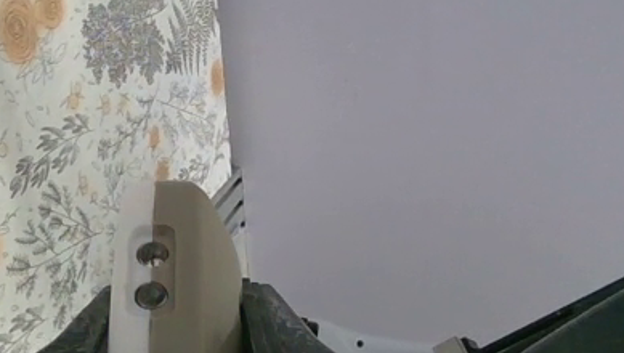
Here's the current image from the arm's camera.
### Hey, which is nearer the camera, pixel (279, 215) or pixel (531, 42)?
pixel (531, 42)

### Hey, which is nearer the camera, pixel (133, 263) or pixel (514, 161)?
pixel (133, 263)

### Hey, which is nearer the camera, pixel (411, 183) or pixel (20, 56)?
pixel (20, 56)

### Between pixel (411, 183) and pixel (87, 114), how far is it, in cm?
about 42.8 centimeters

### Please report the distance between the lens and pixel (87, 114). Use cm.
about 49.7 centimeters

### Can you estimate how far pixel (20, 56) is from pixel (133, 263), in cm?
about 35.7 centimeters

